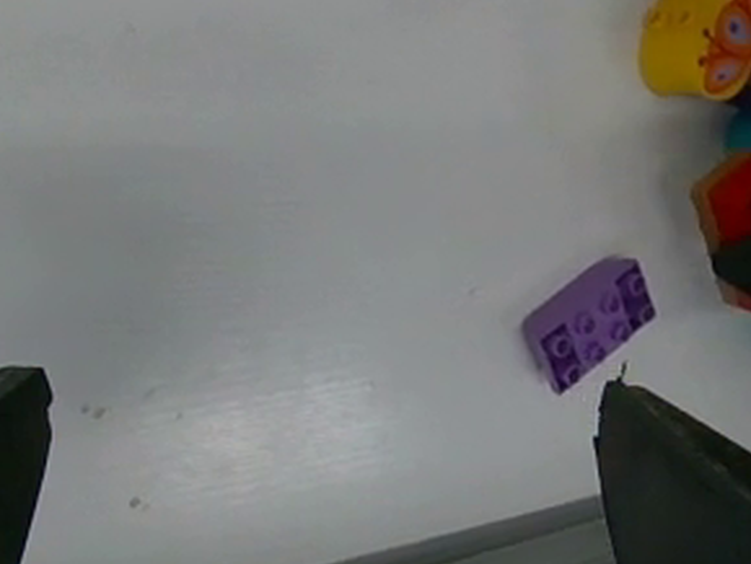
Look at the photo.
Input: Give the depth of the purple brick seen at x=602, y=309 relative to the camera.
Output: 443 millimeters.
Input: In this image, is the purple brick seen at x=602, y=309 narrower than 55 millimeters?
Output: Yes.
